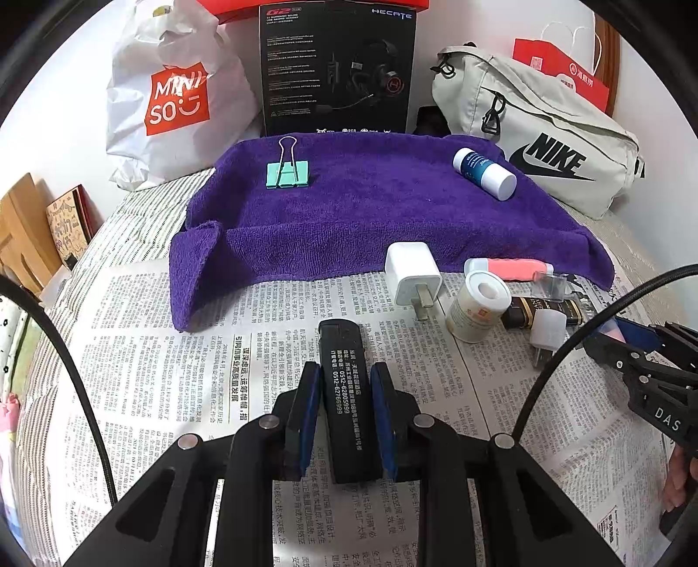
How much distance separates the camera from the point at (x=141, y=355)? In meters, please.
0.125 m from the camera.

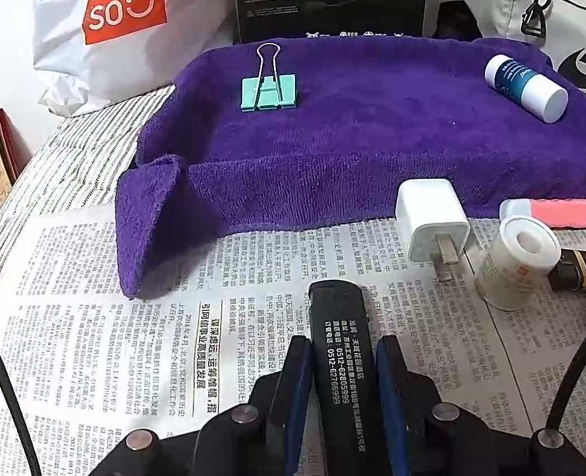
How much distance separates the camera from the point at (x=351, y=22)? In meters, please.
0.333 m from the camera.

